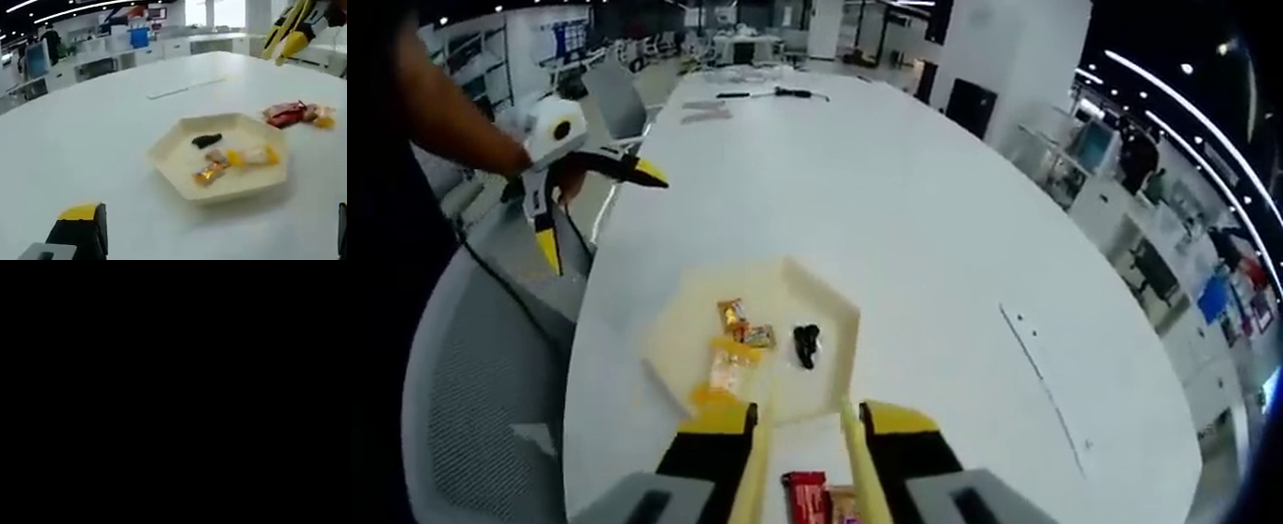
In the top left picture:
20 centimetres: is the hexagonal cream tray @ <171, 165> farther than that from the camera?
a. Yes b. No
a. Yes

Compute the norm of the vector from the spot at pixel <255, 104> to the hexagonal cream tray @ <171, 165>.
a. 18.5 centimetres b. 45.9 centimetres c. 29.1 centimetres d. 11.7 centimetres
c. 29.1 centimetres

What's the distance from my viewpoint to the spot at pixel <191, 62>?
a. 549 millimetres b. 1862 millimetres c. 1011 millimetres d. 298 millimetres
c. 1011 millimetres

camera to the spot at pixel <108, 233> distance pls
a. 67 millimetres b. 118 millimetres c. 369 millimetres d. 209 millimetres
d. 209 millimetres

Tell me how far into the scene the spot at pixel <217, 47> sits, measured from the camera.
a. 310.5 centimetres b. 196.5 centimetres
a. 310.5 centimetres

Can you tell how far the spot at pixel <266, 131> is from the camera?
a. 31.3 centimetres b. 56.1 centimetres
a. 31.3 centimetres

